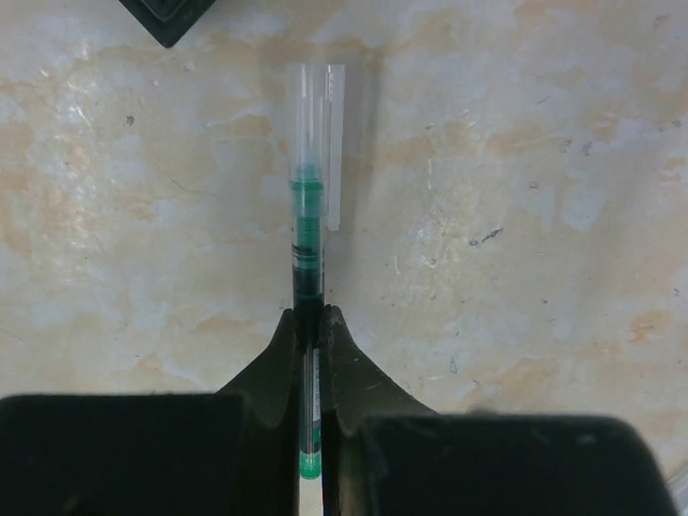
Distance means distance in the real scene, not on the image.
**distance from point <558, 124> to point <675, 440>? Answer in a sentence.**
I get 14.6 cm.

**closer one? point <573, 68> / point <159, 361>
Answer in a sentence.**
The nearer one is point <573, 68>.

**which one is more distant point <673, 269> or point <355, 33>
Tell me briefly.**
Farther: point <673, 269>

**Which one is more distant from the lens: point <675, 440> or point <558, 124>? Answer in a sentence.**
Point <675, 440> lies farther out.

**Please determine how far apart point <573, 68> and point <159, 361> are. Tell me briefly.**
Around 16.9 cm, point to point.

